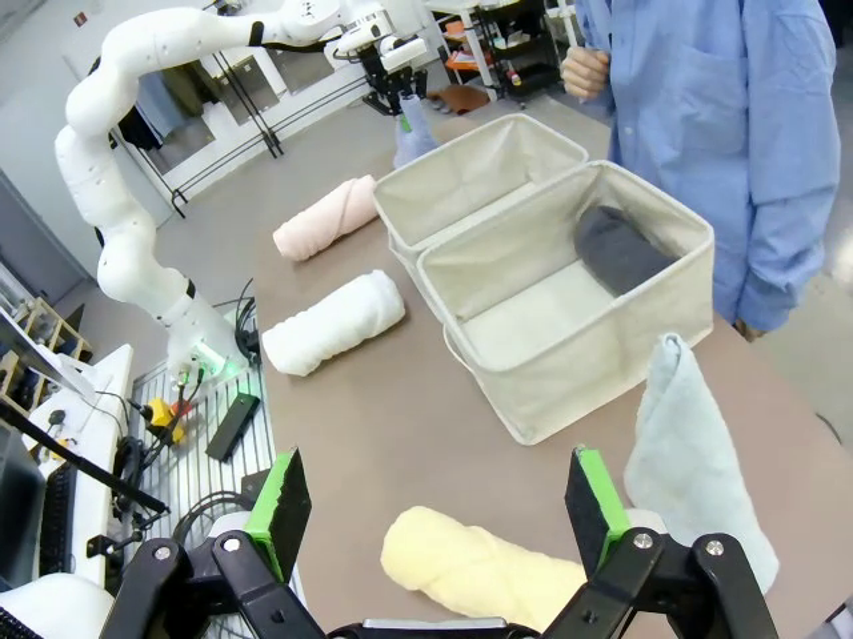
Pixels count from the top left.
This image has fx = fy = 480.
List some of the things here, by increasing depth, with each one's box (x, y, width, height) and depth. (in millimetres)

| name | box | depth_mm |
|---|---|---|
| light blue towel | [625, 334, 155, 258] | 324 |
| rolled yellow towel | [381, 506, 205, 126] | 379 |
| beige fabric storage bin | [417, 161, 296, 284] | 417 |
| dark gray towel | [573, 206, 103, 90] | 551 |
| rolled white towel | [263, 270, 142, 107] | 668 |
| beige fabric storage bin | [375, 114, 213, 179] | 777 |
| black keyboard | [39, 463, 38, 112] | 797 |
| light blue towel | [393, 95, 45, 74] | 831 |
| rolled pink towel | [273, 176, 104, 85] | 884 |

